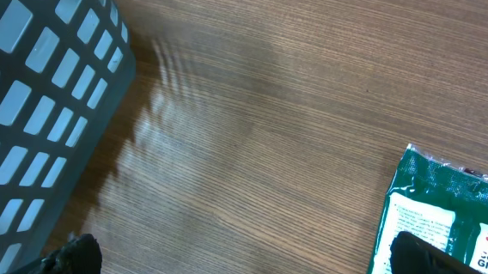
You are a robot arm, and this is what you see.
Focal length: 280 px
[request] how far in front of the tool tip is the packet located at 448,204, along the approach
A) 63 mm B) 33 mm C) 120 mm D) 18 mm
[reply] C
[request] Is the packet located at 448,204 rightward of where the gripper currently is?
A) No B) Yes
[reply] B
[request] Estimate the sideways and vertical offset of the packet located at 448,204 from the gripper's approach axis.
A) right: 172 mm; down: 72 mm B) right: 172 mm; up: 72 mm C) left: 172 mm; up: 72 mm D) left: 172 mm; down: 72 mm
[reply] A
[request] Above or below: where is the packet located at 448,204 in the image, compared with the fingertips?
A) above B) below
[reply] A
